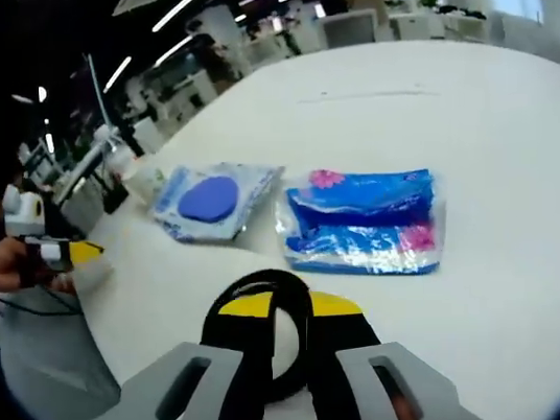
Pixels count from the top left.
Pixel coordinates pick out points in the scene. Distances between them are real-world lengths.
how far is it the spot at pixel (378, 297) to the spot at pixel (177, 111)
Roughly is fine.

About 480 centimeters.

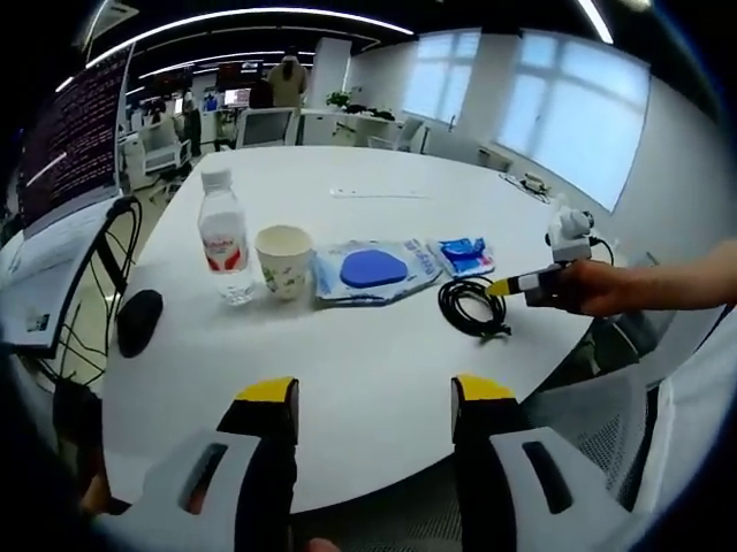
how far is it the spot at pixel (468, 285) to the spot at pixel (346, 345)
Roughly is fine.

About 23 centimeters.

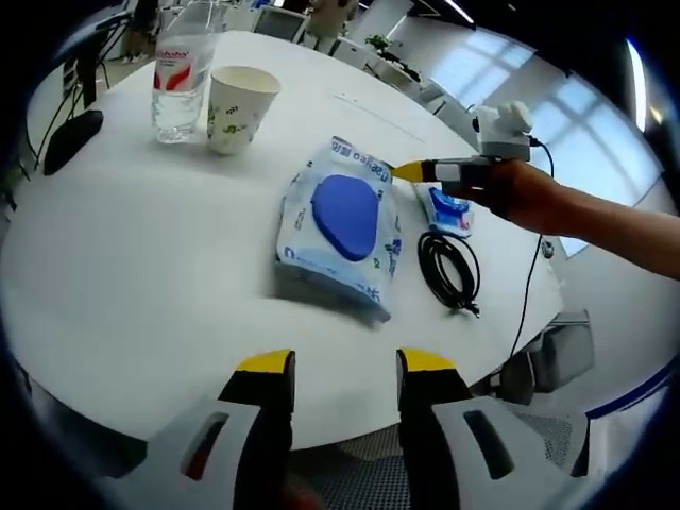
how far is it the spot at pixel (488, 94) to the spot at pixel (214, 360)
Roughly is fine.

About 384 centimeters.

